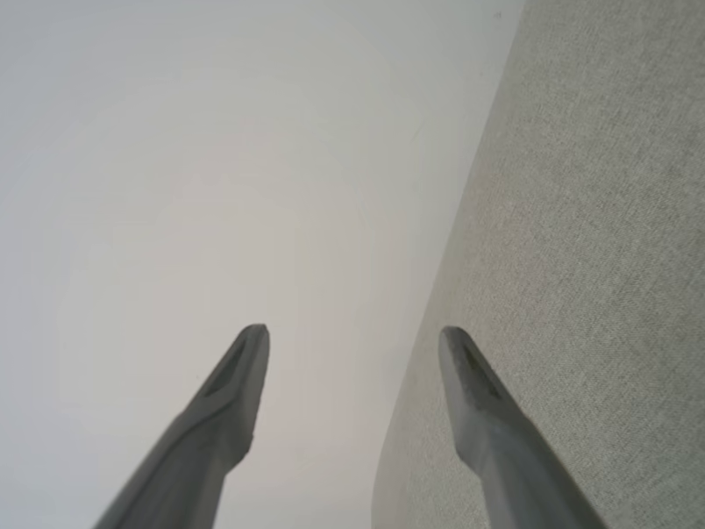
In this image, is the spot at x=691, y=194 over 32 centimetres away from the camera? No
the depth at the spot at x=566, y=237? 21.5 centimetres
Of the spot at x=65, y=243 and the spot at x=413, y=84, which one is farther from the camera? The spot at x=65, y=243
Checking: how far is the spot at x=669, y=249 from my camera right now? 15.4 centimetres
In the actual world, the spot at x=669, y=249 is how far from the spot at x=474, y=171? 24.5 centimetres
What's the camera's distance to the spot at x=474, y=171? 38.8 centimetres
